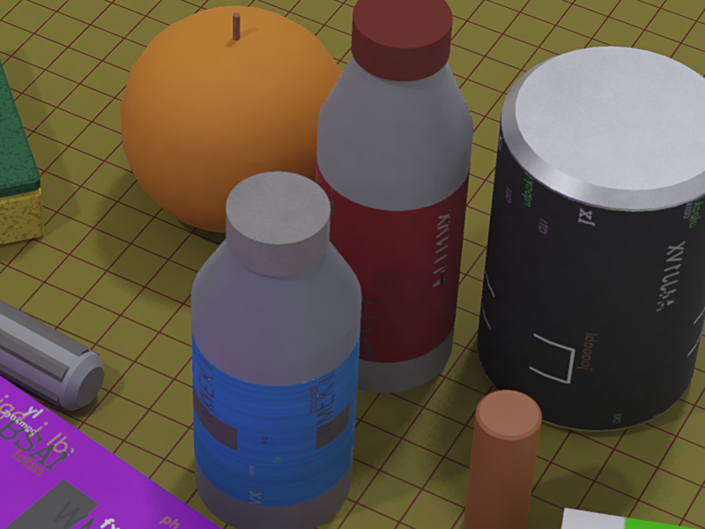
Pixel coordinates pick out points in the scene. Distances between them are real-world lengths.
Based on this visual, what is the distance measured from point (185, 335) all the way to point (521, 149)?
15.2 centimetres

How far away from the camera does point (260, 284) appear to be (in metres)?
0.681

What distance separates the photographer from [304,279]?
682mm

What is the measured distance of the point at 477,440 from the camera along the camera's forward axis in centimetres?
71.7

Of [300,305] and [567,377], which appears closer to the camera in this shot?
[300,305]

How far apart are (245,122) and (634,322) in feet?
0.487

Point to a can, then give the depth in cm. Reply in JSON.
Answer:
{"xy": [597, 238], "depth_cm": 71.4}

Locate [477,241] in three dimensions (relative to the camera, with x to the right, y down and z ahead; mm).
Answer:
(44, -8, 843)

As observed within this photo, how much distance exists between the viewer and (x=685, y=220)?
0.714 m

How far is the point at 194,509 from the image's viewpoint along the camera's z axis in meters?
0.753

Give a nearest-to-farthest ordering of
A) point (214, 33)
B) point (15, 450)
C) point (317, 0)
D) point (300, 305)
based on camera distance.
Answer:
point (300, 305) → point (15, 450) → point (214, 33) → point (317, 0)

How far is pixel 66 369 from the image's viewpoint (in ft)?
2.509

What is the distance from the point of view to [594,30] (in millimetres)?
927

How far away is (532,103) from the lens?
0.729 metres

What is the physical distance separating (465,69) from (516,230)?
0.612 ft

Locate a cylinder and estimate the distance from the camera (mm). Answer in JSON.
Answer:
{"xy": [502, 461], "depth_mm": 715}

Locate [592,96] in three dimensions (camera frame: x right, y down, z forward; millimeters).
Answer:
(74, -52, 733)

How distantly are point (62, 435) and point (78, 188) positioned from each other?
14.1 centimetres

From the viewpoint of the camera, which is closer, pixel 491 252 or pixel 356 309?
pixel 356 309
